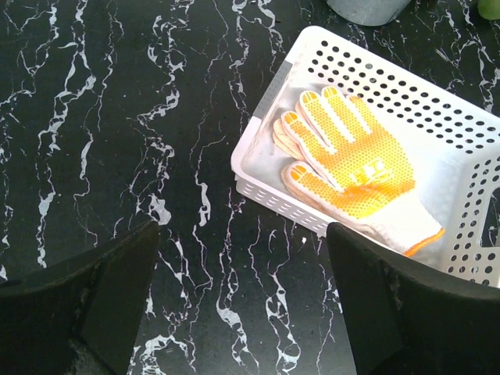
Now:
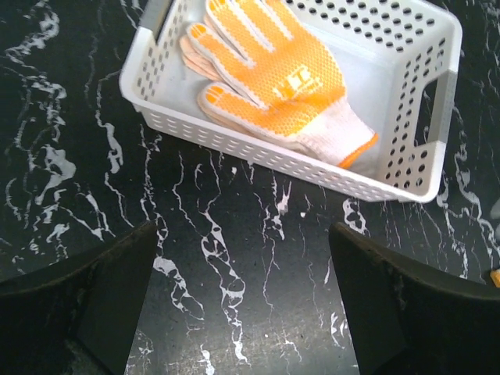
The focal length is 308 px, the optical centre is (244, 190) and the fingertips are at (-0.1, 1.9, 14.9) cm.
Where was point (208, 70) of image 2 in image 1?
[294, 150]
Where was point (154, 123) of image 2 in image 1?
[244, 190]
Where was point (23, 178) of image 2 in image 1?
[129, 218]
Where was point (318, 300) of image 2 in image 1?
out of view
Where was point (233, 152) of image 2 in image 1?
[306, 225]
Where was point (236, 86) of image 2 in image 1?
[317, 167]
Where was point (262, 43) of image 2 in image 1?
[343, 134]
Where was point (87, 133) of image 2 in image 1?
[185, 188]
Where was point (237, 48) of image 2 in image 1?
[321, 135]
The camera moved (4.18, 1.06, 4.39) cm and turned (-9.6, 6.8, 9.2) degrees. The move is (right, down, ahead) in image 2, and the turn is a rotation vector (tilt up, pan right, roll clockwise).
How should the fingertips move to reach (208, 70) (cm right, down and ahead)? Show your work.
In image 1: (294, 150)
Lens distortion: small
Without the rotation = (294, 150) rotated by (9.6, -6.8, -9.2) degrees = (247, 92)
Shift in x = 247 - 208 = 39 px
Pixels from centre = 247 - 244 = 3 px
Depth = (focal length · move right - pixels from centre · move ahead) / shift = (308 · 4.18 - 3 · 4.39) / 39 = (1287.44 - 13.17) / 39 = 1274.27 / 39 = 32.7 cm
Right of the camera = (x - centre x) · depth / focal length = (208 - 244) · 32.7 / 308 = -3.8 cm
Down from the camera = (y - centre y) · depth / focal length = (70 - 190) · 32.7 / 308 = -12.7 cm
Offset = (right, down, depth) - fingertips = (-3.8, -12.7, 32.7) - (-0.1, 1.9, 14.9) = (-3.7, -14.6, 17.8) cm
Between the fingers? no
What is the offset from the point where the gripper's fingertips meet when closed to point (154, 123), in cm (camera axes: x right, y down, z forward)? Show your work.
In image 1: (244, 190)
Lens distortion: small
Without the rotation = (244, 190) rotated by (9.6, -6.8, -9.2) degrees = (203, 141)
Shift in x = 203 - 154 = 49 px
Pixels from centre = 203 - 244 = -41 px
Depth = (focal length · move right - pixels from centre · move ahead) / shift = (308 · 4.18 - (-41) · 4.39) / 49 = (1287.44 - (-179.99)) / 49 = 1467.43 / 49 = 29.9 cm
Right of the camera = (x - centre x) · depth / focal length = (154 - 244) · 29.9 / 308 = -8.7 cm
Down from the camera = (y - centre y) · depth / focal length = (123 - 190) · 29.9 / 308 = -6.5 cm
Offset = (right, down, depth) - fingertips = (-8.7, -6.5, 29.9) - (-0.1, 1.9, 14.9) = (-8.6, -8.4, 15.0) cm
Between the fingers? no
